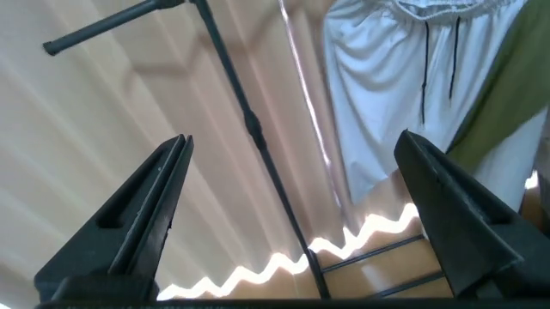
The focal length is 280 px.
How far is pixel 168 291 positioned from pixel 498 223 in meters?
1.509

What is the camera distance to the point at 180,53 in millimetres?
735

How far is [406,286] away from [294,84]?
0.882m

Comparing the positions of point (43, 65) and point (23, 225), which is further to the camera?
point (23, 225)

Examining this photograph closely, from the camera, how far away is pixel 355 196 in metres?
1.071

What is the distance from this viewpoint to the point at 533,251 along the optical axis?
88 mm

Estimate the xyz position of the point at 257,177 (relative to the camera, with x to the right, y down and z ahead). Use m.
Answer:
(-0.042, 0.077, 0.987)

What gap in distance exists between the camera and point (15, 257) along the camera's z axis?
3.473ft

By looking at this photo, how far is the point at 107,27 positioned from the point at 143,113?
1.078 feet

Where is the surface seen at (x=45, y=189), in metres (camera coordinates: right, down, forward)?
(-0.718, 0.110, 0.899)

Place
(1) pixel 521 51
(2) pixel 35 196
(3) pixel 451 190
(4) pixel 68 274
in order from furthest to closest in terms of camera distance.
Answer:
(2) pixel 35 196 → (1) pixel 521 51 → (3) pixel 451 190 → (4) pixel 68 274

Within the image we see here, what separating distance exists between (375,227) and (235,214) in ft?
2.089

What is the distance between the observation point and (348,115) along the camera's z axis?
0.848 meters

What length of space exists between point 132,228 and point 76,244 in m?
0.018

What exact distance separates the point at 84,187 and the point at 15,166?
0.609 feet

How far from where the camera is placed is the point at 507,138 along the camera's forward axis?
52.3 centimetres

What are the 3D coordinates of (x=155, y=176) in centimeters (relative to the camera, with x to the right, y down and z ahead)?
(-4.7, 0.9, 11.8)

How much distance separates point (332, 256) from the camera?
1.246m

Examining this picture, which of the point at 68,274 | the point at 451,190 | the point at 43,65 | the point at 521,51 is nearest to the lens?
the point at 68,274

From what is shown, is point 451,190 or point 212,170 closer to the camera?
point 451,190

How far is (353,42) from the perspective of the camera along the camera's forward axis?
67.0cm

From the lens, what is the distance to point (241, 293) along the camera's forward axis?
1291 millimetres
